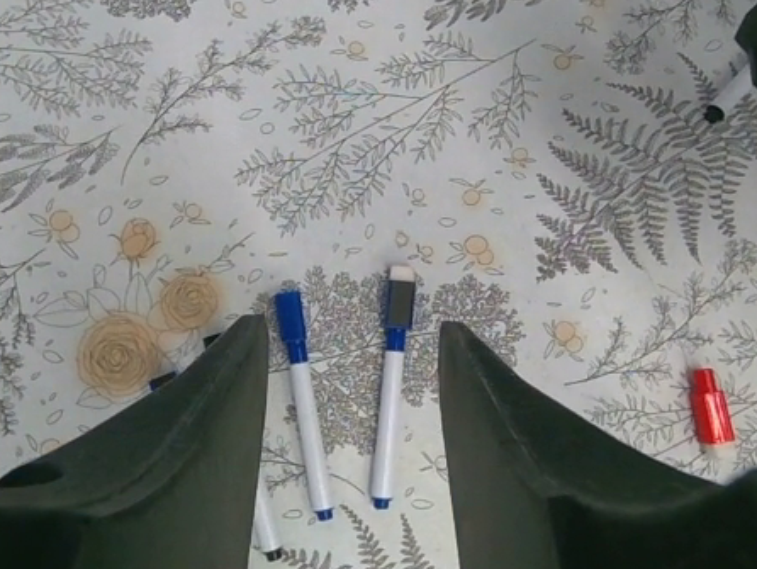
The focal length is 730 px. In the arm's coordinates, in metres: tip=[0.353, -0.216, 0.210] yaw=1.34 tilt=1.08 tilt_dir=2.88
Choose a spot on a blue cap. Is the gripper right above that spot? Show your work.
Blue cap: pixel (287, 301)
Spot straight below the gripper: (336, 369)
Gap right in the picture ≈ -0.024 m
Gap up in the picture ≈ 0.030 m
Picture right, in the arm's axes = (cos(yaw), sin(yaw)) = (cos(1.34), sin(1.34)) = (0.229, 0.973)
Picture up, in the arm's axes = (-sin(yaw), cos(yaw)) = (-0.973, 0.229)
Move = gap right × picture right + gap up × picture up = -0.024 × (0.229, 0.973) + 0.030 × (-0.973, 0.229) = (-0.035, -0.016) m
Target = tip + move = (0.353, -0.216) + (-0.035, -0.016) = (0.318, -0.232) m
Distance to move = √((-0.035)² + (-0.016)²) = 0.038 m
Lined up (within 0.02 m)? 0.038 ≥ 0.02, so no
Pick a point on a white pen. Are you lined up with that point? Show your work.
White pen: pixel (403, 276)
Spot straight below the gripper: (336, 369)
Gap right in the picture ≈ 0.031 m
Gap up in the picture ≈ 0.044 m
Picture right, in the arm's axes = (cos(yaw), sin(yaw)) = (cos(1.34), sin(1.34)) = (0.229, 0.973)
Picture up, in the arm's axes = (-sin(yaw), cos(yaw)) = (-0.973, 0.229)
Move = gap right × picture right + gap up × picture up = 0.031 × (0.229, 0.973) + 0.044 × (-0.973, 0.229) = (-0.036, 0.040) m
Target = tip + move = (0.353, -0.216) + (-0.036, 0.040) = (0.317, -0.176) m
Distance to move = √((-0.036)² + 0.040²) = 0.054 m
Lined up (within 0.02 m)? 0.054 ≥ 0.02, so no
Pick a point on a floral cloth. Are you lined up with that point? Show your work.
Floral cloth: pixel (97, 80)
Spot straight below the gripper: (336, 369)
Gap right in the picture ≈ -0.122 m
Gap up in the picture ≈ 0.142 m
Picture right, in the arm's axes = (cos(yaw), sin(yaw)) = (cos(1.34), sin(1.34)) = (0.229, 0.973)
Picture up, in the arm's axes = (-sin(yaw), cos(yaw)) = (-0.973, 0.229)
Move = gap right × picture right + gap up × picture up = -0.122 × (0.229, 0.973) + 0.142 × (-0.973, 0.229) = (-0.166, -0.086) m
Target = tip + move = (0.353, -0.216) + (-0.166, -0.086) = (0.187, -0.302) m
Distance to move = √((-0.166)² + (-0.086)²) = 0.187 m
Lined up (within 0.02 m)? 0.187 ≥ 0.02, so no
